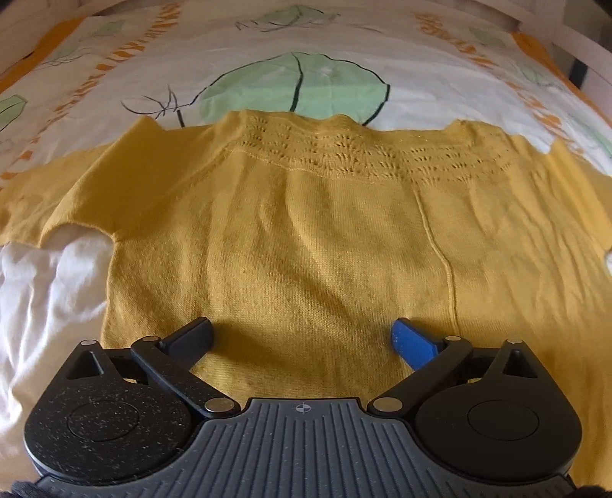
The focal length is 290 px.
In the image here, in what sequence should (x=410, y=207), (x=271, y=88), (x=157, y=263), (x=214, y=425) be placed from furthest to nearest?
1. (x=271, y=88)
2. (x=410, y=207)
3. (x=157, y=263)
4. (x=214, y=425)

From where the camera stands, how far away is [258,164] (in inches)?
7.84

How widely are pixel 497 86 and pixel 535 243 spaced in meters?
0.344

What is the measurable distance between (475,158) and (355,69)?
20.5cm

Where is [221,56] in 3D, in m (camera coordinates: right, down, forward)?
(-0.132, -0.322, 0.361)

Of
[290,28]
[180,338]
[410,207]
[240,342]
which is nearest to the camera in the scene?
[180,338]

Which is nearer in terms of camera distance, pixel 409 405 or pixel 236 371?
pixel 409 405

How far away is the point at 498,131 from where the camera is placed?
8.85 inches

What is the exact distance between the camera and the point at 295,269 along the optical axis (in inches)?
5.76

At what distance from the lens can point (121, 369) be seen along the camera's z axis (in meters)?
0.079

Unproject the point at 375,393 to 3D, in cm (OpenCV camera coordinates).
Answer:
(3.1, 5.9, 11.1)

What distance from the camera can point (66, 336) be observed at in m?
0.116

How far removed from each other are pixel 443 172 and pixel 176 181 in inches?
7.85

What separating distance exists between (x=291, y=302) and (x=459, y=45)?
74.8 centimetres

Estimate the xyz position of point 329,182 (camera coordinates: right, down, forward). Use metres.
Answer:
(0.017, -0.049, 0.185)

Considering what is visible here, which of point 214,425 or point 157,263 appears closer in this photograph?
point 214,425

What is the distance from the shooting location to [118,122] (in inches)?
10.02

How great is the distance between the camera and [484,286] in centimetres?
13.5

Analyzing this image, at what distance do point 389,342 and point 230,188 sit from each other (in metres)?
0.138

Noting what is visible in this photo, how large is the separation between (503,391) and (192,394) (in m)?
0.084

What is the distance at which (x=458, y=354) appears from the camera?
8.2cm

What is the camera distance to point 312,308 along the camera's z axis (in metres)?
0.134
